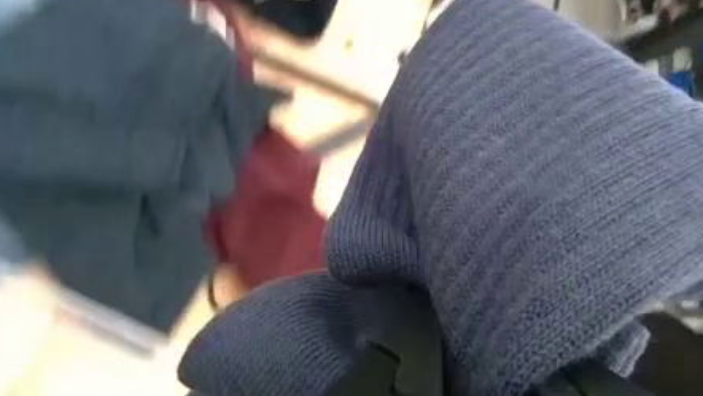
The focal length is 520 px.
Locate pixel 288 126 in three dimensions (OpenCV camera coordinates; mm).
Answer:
(-56, -65, 479)

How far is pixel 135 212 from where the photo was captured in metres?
0.308

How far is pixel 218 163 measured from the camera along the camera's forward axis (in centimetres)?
34.6

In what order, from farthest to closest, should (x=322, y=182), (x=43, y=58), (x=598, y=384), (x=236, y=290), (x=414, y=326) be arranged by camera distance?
(x=322, y=182), (x=236, y=290), (x=43, y=58), (x=414, y=326), (x=598, y=384)

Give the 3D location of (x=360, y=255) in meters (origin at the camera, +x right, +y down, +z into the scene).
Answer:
(0.002, 0.012, 0.104)

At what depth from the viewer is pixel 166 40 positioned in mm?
299

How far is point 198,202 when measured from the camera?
1.099 feet

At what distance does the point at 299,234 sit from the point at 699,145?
1.107 feet

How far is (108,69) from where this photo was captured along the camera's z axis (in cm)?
27.7

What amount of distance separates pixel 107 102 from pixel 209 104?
60mm

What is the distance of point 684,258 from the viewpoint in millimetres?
67

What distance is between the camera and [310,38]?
0.520 metres

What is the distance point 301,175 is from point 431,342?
0.357 m

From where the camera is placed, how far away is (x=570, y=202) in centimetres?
7.6

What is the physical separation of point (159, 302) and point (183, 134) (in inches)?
4.16

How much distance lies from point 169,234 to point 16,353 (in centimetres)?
10.1

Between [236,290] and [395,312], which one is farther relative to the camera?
[236,290]

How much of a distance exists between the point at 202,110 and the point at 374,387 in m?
0.284

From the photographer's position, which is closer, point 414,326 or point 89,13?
point 414,326

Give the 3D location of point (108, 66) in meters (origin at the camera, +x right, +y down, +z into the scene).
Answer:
(-0.122, -0.067, 0.277)

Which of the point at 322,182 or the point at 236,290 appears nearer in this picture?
the point at 236,290

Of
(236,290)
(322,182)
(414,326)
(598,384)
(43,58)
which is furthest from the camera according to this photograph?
(322,182)

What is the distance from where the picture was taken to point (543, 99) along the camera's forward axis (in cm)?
8.8
